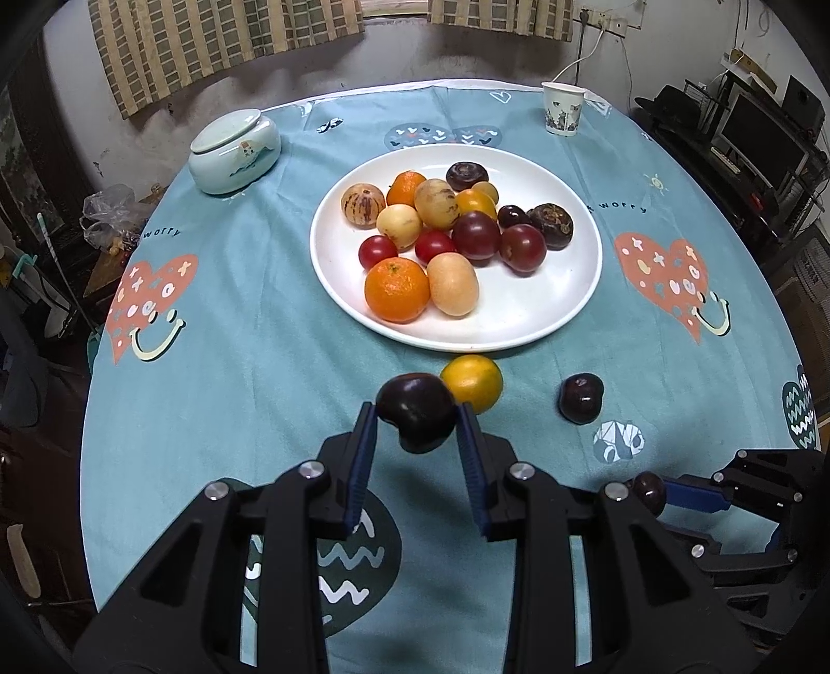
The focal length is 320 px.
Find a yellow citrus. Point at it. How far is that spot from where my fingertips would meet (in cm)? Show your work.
Where the fingertips would meet: at (414, 412), depth ≈ 13.1 cm
Yellow citrus: at (475, 381), depth ≈ 18.7 cm
Forward = object depth - fingertip depth = 18.7 - 13.1 = 5.6 cm
Right of the fingertips ≈ 3.6 cm
Down from the fingertips ≈ -0.3 cm
Total distance = √(forward² + right² + down²) = √(5.6² + 3.6² + (-0.3)²) = 6.7 cm
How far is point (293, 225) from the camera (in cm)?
29.5
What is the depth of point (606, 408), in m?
0.206
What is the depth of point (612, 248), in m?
0.277
